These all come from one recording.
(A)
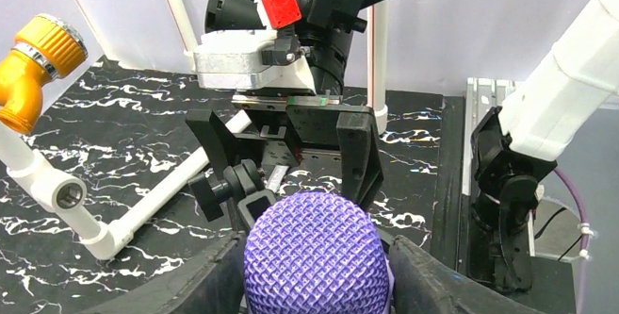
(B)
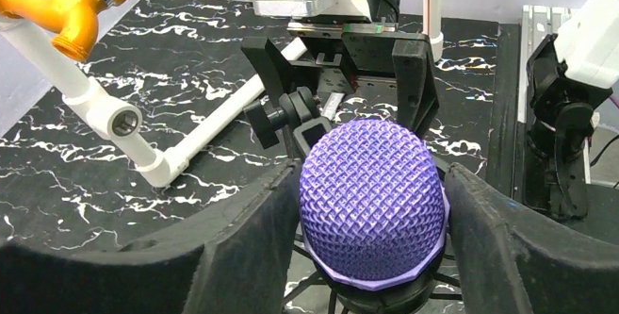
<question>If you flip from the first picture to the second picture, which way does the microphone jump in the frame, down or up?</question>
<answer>up</answer>
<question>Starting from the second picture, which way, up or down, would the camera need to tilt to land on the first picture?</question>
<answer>up</answer>
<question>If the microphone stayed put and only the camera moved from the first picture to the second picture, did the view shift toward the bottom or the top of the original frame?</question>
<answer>the bottom</answer>
